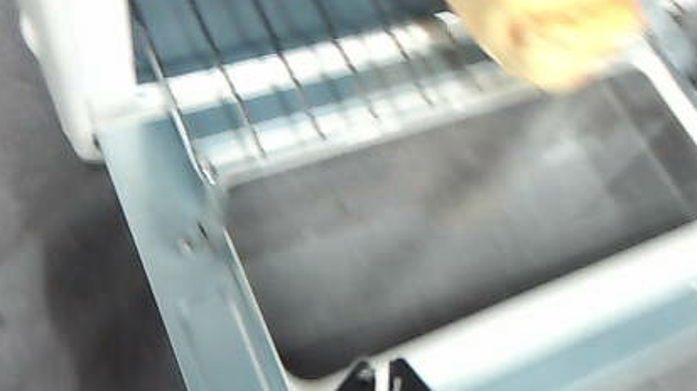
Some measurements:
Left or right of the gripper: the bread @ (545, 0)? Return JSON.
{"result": "right"}
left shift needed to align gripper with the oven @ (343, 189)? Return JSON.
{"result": true}
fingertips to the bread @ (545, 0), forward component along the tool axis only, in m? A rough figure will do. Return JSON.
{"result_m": 0.17}
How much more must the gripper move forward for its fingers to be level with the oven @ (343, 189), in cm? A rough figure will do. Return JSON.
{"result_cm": 22}
